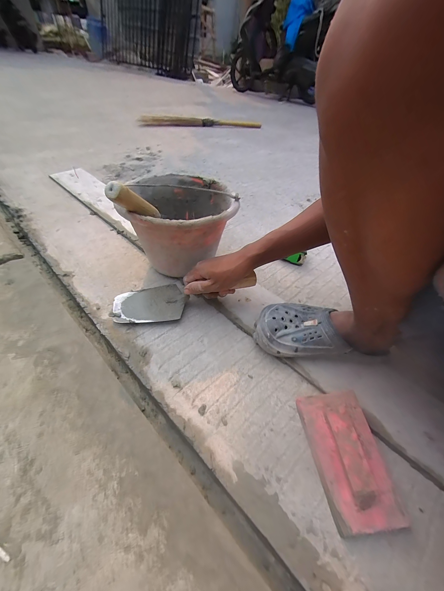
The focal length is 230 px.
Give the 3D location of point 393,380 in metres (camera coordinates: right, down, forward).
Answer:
(0.294, 0.146, 0.398)

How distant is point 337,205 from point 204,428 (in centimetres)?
32.8

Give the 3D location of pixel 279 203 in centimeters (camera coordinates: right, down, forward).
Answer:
(21.4, -34.7, 87.0)

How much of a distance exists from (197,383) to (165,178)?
17.99 inches

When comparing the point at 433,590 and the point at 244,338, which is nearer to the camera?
the point at 433,590

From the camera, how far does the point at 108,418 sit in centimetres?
32.3

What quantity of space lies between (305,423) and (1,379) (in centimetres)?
44.9

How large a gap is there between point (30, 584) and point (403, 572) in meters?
0.378

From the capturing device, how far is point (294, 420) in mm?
352

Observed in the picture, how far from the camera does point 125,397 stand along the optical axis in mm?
346

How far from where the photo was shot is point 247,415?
0.352 meters

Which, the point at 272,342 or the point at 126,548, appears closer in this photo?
the point at 126,548

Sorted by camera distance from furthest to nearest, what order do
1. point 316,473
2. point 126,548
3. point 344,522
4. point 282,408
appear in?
point 282,408
point 316,473
point 344,522
point 126,548

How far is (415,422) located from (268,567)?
0.282m

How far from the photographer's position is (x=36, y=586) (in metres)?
0.214

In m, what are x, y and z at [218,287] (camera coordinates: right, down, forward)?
(-0.006, -0.013, 0.414)

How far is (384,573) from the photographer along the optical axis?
251 millimetres

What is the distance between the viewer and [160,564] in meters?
0.234

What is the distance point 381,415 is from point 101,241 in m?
0.702

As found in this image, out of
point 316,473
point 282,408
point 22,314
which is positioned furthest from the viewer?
point 22,314

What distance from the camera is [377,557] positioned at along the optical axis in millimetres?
259

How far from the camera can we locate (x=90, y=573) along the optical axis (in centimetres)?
22.4

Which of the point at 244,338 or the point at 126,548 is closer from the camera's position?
the point at 126,548
